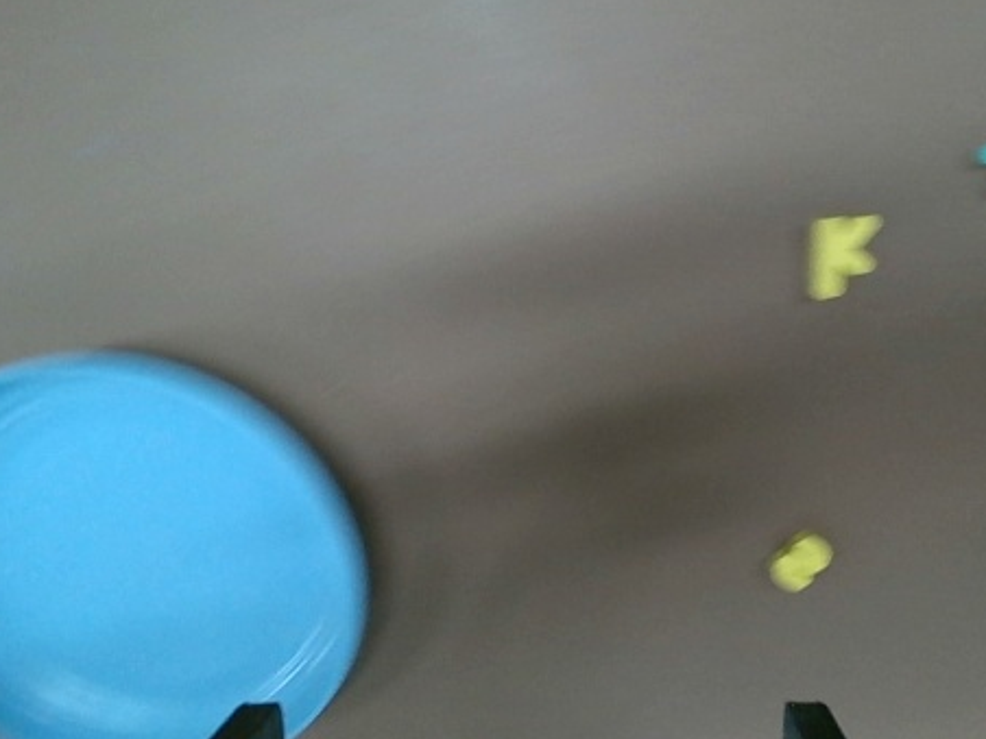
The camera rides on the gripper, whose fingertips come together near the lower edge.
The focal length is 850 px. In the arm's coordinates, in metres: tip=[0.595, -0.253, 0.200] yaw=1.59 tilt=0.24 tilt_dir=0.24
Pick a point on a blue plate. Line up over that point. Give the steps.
Blue plate: pixel (125, 556)
Spot straight below the gripper: (537, 394)
Offset right in the picture ≈ -0.179 m
Offset up in the picture ≈ -0.063 m
Picture right, in the arm's axes = (cos(yaw), sin(yaw)) = (cos(1.59), sin(1.59)) = (-0.019, 1.000)
Picture up, in the arm's axes = (-sin(yaw), cos(yaw)) = (-1.000, -0.019)
Move = offset right × picture right + offset up × picture up = -0.179 × (-0.019, 1.000) + (-0.063) × (-1.000, -0.019) = (0.066, -0.178) m
New position = tip + move = (0.595, -0.253) + (0.066, -0.178) = (0.661, -0.431) m
Distance to move = √(0.066² + (-0.178)²) = 0.190 m
Lined up before moving (within 0.02 m)? 0.190 ≥ 0.02, so no
